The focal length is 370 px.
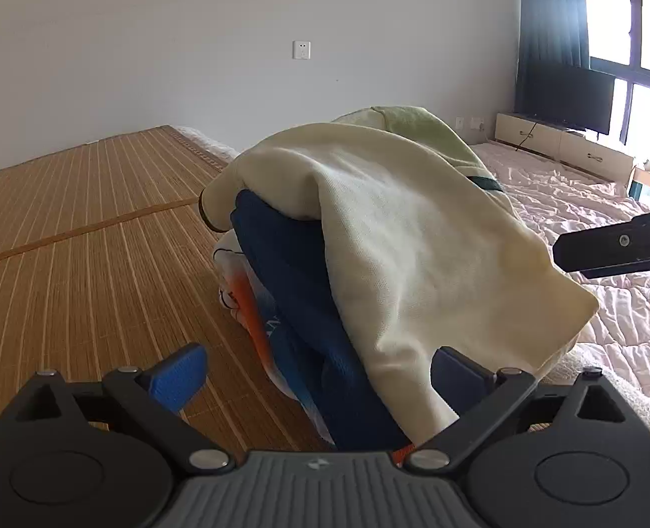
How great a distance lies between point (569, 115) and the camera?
2.080 m

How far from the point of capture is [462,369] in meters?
0.114

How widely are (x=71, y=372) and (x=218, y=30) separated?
139.9cm

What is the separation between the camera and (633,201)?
1.465m

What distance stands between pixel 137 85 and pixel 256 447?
137.2cm

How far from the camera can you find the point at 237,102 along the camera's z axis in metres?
1.392

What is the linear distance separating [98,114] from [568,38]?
9.624ft

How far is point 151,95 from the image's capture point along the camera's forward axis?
118.5cm

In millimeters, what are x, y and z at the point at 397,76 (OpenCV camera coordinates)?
(384, -982, 1757)

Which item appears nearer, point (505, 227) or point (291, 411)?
point (505, 227)

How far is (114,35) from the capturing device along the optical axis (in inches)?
39.11

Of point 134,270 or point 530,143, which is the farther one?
point 530,143

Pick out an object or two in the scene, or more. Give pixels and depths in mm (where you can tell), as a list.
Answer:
- navy garment (292, 268)
- bamboo mat (72, 248): 421 mm

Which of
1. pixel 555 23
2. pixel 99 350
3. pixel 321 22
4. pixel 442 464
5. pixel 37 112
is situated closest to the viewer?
pixel 442 464

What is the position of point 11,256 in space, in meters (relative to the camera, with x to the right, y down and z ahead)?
(-0.457, -0.010, 0.400)

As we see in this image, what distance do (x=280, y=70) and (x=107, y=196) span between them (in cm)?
110.3

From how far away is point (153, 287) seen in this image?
0.349 m

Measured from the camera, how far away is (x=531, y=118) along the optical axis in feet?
7.429
